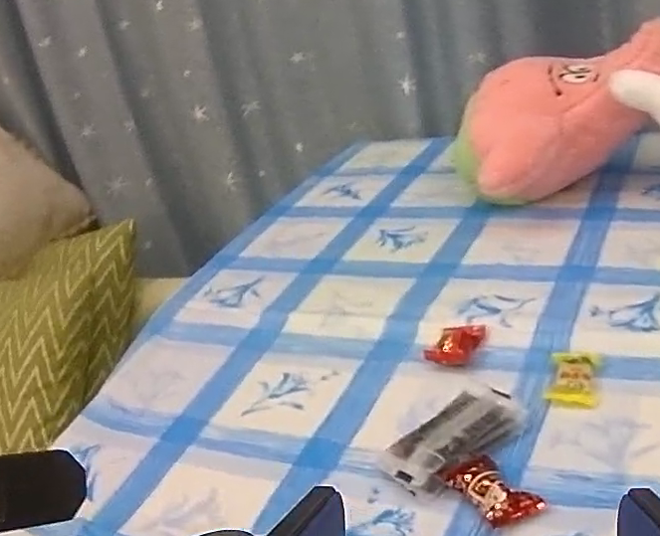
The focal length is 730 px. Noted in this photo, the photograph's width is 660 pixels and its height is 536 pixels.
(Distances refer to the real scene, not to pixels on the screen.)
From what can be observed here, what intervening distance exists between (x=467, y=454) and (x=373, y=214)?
0.386 m

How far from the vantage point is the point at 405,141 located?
945 millimetres

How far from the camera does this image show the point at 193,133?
112.7cm

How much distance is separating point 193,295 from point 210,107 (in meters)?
0.478

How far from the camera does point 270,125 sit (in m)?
1.094

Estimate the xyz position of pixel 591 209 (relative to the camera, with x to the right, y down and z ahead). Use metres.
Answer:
(0.239, -0.056, 0.659)

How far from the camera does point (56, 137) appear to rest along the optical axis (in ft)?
4.286

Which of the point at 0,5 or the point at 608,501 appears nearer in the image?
the point at 608,501

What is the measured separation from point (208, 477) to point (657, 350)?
0.307 meters

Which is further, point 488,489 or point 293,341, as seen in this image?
point 293,341

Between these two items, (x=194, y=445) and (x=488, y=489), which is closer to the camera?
(x=488, y=489)

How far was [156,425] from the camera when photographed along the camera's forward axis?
0.533m

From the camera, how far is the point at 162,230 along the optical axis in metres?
1.322

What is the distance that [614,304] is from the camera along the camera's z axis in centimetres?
51.2

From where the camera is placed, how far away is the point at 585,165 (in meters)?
0.652

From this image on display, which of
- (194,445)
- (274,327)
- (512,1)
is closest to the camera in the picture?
(194,445)

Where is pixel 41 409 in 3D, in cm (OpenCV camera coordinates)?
(-40.3, 18.3, 96.3)

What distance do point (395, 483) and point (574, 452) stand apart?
0.347 ft

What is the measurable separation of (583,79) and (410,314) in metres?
0.269

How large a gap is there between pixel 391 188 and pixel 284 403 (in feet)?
1.154

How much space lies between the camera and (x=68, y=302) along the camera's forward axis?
1.009 meters

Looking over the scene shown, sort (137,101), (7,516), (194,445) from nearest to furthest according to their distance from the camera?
(7,516) → (194,445) → (137,101)

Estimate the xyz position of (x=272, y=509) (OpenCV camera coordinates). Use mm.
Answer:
(-38, 142, 429)
